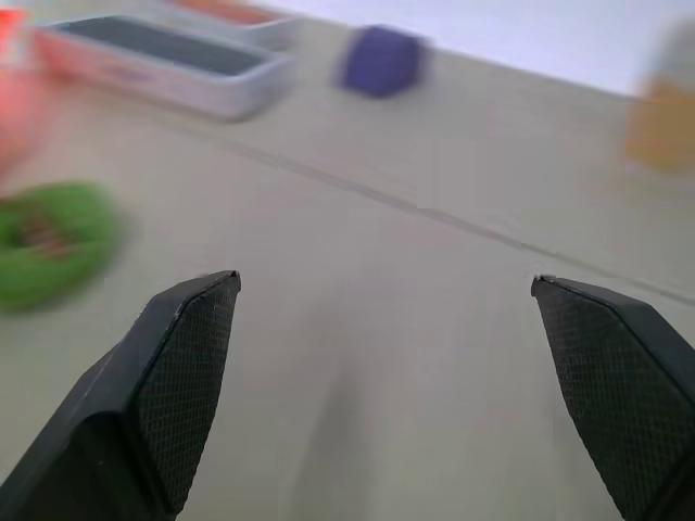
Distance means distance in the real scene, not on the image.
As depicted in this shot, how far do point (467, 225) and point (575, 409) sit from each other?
19.2cm

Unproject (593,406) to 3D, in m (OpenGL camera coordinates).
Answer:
(0.044, -0.026, -0.076)

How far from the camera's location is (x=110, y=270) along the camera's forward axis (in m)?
0.189

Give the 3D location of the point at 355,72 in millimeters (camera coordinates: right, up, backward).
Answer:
(12, 179, -408)

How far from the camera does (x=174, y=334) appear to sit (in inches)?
2.60

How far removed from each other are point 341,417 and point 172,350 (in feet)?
0.321

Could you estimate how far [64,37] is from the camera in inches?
12.59

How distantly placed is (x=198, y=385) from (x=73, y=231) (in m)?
0.161

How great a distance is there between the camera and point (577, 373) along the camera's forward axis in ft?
0.267

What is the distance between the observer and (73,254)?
18.5 cm

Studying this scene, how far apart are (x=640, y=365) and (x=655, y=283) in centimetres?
22.4

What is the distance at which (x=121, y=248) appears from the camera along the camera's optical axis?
202mm

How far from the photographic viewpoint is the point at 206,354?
0.258 ft

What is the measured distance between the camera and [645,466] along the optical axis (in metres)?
0.063

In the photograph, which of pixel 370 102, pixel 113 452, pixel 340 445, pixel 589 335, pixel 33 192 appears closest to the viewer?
pixel 113 452

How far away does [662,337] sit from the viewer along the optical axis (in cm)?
6.6

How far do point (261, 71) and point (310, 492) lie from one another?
13.20 inches

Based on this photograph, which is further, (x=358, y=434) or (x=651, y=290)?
(x=651, y=290)

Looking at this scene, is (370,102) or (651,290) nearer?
(651,290)

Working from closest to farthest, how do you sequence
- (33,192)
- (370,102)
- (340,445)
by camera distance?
(340,445), (33,192), (370,102)

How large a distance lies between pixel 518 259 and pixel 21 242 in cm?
24.5

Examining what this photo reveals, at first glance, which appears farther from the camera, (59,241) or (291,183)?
(291,183)

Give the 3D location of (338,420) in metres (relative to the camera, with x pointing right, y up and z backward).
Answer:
(-0.002, -0.056, -0.148)
